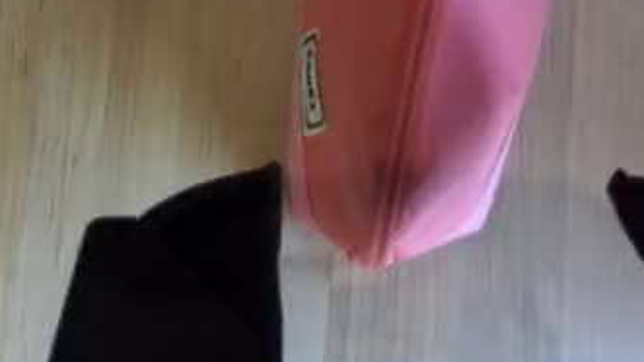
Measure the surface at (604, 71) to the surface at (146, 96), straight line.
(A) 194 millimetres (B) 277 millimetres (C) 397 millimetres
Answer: A
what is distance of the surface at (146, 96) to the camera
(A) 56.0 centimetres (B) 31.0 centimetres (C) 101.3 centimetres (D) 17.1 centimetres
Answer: B
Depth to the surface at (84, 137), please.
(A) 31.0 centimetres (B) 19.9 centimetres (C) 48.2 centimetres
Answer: A
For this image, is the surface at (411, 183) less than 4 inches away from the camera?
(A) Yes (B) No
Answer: B
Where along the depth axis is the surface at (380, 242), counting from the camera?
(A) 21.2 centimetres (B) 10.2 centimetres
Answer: A
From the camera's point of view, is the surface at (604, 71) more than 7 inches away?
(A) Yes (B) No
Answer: A
